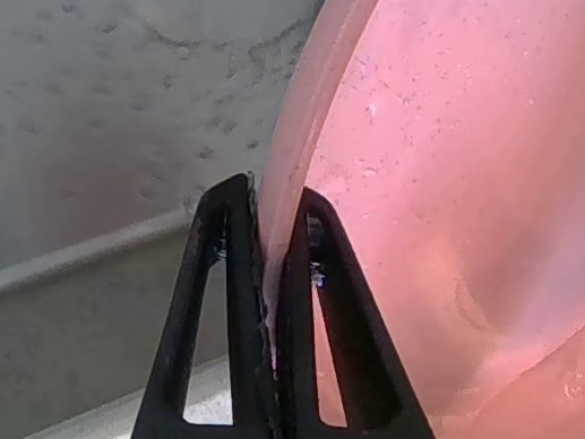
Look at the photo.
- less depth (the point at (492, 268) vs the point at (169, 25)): the point at (492, 268)
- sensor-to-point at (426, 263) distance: 0.172 meters
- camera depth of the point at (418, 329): 0.178 meters
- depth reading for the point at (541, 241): 0.197 meters
